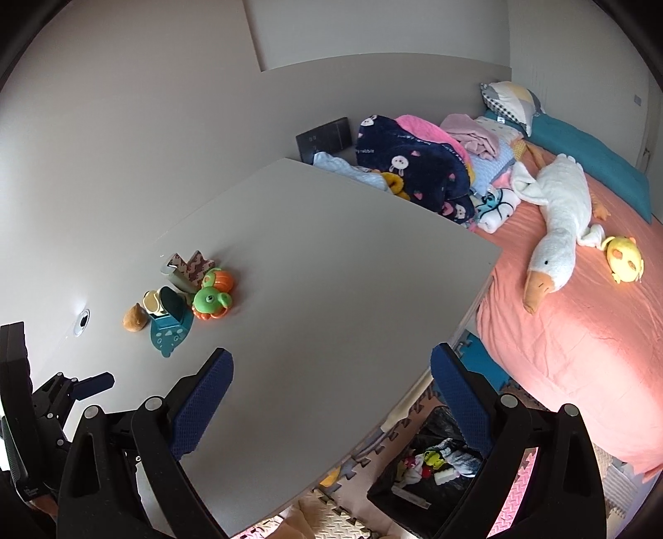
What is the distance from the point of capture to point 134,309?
0.896ft

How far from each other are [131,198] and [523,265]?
939mm

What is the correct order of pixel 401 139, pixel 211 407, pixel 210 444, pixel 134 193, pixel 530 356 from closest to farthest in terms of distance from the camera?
pixel 211 407 < pixel 210 444 < pixel 134 193 < pixel 401 139 < pixel 530 356

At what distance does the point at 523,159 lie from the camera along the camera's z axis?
0.933 m

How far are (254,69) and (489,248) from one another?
0.528 m

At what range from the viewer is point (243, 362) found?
241 mm

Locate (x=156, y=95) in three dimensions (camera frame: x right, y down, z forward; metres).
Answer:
(-0.303, -0.317, 0.270)

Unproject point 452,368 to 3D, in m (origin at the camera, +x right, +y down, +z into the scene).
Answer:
(0.049, 0.036, 0.090)

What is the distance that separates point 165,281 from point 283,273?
20.6cm

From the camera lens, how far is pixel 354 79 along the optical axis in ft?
1.730

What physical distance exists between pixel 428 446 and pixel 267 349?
0.760m

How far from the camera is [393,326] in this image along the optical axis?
0.801 ft

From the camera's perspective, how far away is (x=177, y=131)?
342mm

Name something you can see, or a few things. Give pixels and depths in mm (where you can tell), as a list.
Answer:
- black bin (430, 464): 637 mm
- white goose plush (555, 223)
- pink sheet (580, 331)
- yellow plush (623, 258)

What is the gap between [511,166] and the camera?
2.349 feet

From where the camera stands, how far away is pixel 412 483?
0.605 metres

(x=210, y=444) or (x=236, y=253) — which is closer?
(x=210, y=444)

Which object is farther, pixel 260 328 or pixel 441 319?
pixel 260 328
